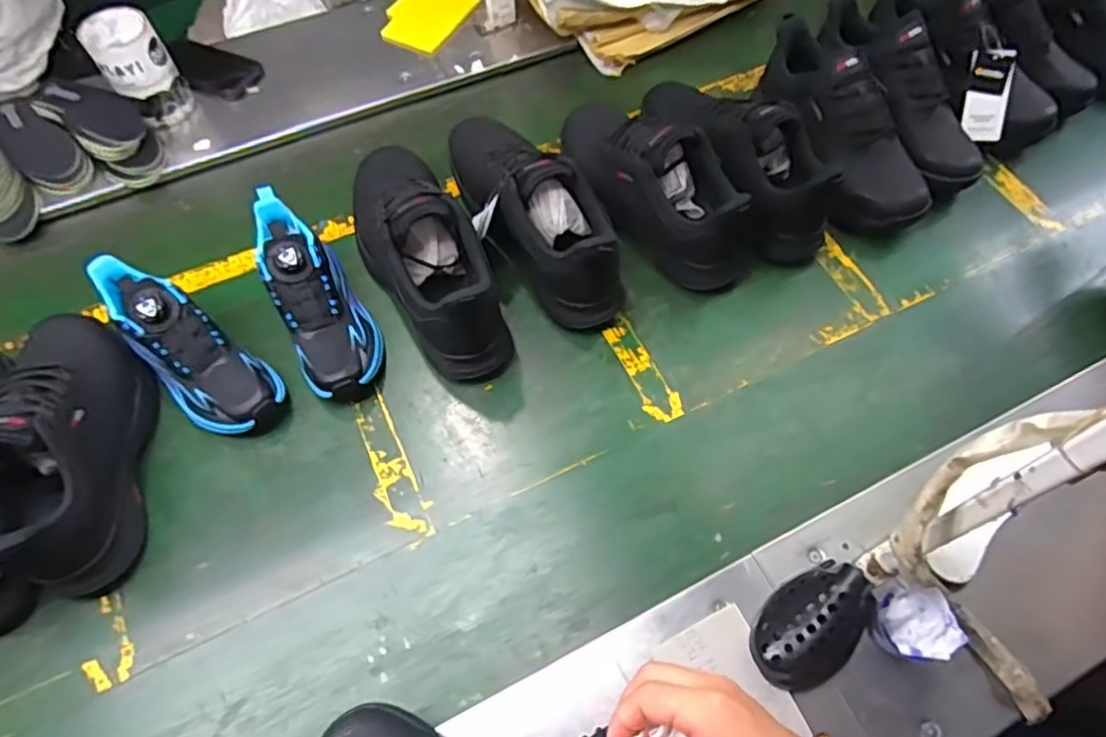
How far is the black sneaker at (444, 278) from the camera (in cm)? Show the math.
Edge pixels: (363, 160), (502, 372)
Actual size across the view ≈ 29.2 cm
Size in pixels = √((502 - 363)² + (372 - 160)²) = 254 px
Focal length ≈ 660 px
Distance from the camera = focal length × actual size / size in pixels = 660 × 29.2 / 254 = 75.9 cm
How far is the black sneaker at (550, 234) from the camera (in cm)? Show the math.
Edge pixels: (459, 122), (620, 311)
Actual size across the view ≈ 29.8 cm
Size in pixels = √((620 - 459)² + (311 - 122)²) = 248 px
Distance from the camera = focal length × actual size / size in pixels = 660 × 29.8 / 248 = 79.3 cm
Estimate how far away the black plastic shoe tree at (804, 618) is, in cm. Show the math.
Edge pixels: (849, 562), (777, 687)
Actual size across the view ≈ 12.9 cm
Size in pixels = √((849 - 777)² + (687 - 562)²) = 144 px
Distance from the camera = focal length × actual size / size in pixels = 660 × 12.9 / 144 = 59.1 cm
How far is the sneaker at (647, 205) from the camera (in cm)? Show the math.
Edge pixels: (594, 101), (730, 286)
Actual size across the view ≈ 28.6 cm
Size in pixels = √((730 - 594)² + (286 - 101)²) = 230 px
Distance from the camera = focal length × actual size / size in pixels = 660 × 28.6 / 230 = 82.1 cm
